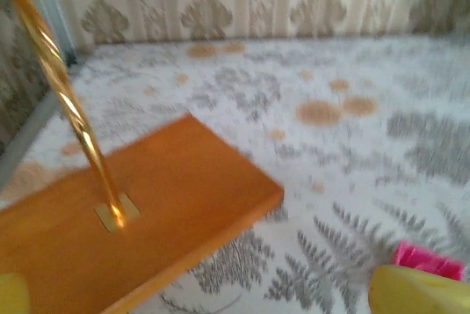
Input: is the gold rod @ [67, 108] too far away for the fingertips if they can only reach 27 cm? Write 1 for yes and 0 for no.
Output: 0
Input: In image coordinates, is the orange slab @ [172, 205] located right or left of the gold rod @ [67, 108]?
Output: right
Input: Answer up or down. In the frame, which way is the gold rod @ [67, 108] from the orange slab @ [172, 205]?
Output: up
